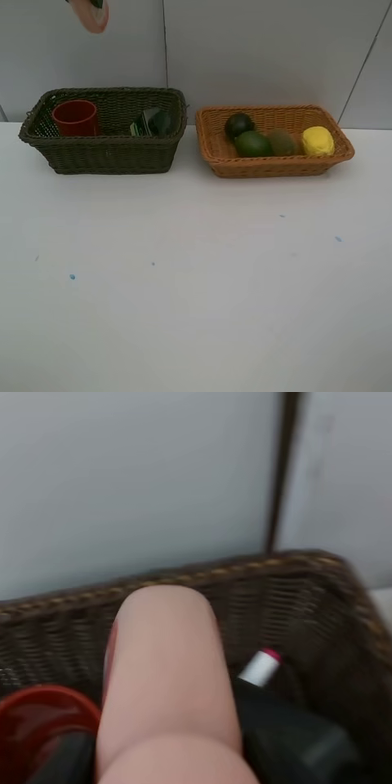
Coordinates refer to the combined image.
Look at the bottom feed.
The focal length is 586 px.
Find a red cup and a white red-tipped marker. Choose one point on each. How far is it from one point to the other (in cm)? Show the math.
Red cup: at (29, 742), depth ≈ 40.7 cm
White red-tipped marker: at (261, 666), depth ≈ 44.5 cm
Offset in the image plane ≈ 17.4 cm
Depth offset = 44.5 - 40.7 = 3.8 cm
Straight-line distance = √(offset in the image plane² + depth offset²) = √(17.4² + 3.8²) = 17.8 cm
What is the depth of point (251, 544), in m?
0.460
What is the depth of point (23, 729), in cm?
39.6
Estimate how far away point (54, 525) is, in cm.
40.6
